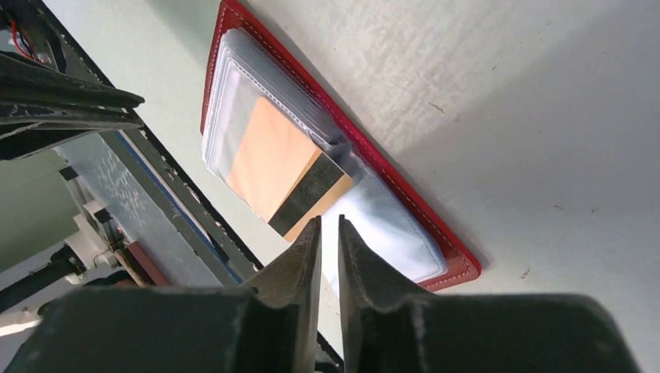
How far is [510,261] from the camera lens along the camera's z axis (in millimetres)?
125

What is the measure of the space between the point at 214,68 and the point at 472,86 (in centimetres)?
12.7

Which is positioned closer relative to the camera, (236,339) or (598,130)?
(236,339)

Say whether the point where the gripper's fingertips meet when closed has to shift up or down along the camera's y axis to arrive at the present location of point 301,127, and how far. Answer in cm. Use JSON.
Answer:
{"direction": "up", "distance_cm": 4.1}

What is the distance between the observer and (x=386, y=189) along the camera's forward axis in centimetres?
14.2

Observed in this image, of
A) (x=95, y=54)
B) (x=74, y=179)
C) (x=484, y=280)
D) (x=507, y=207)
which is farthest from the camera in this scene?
(x=74, y=179)

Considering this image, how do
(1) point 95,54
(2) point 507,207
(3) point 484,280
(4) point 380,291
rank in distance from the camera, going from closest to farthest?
(4) point 380,291 < (2) point 507,207 < (3) point 484,280 < (1) point 95,54

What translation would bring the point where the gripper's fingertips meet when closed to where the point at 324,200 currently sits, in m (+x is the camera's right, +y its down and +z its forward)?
(-0.002, -0.011, 0.009)

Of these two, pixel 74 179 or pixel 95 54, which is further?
pixel 74 179

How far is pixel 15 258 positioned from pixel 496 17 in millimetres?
2352

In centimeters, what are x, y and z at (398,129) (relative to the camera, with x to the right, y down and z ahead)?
(2.5, -2.2, 12.7)

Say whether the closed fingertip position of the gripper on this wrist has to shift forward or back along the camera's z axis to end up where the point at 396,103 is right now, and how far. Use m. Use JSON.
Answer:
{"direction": "back", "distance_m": 0.028}

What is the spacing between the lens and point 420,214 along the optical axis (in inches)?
5.47

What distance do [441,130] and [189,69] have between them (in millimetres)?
161

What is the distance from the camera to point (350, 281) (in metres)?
0.082

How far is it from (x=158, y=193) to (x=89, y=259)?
737mm

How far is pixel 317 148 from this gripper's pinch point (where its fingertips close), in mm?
35

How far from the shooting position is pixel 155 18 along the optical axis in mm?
198

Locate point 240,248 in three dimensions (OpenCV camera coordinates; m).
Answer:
(-0.085, 0.057, 0.308)

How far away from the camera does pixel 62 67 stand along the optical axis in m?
0.356

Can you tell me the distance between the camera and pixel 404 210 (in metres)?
0.141

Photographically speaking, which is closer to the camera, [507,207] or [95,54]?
[507,207]

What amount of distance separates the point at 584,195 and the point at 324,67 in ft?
0.325

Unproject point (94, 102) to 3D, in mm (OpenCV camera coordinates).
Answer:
(-108, -38, 150)

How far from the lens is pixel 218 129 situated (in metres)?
0.177

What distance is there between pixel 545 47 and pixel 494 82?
15 mm

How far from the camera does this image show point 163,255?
1.803ft
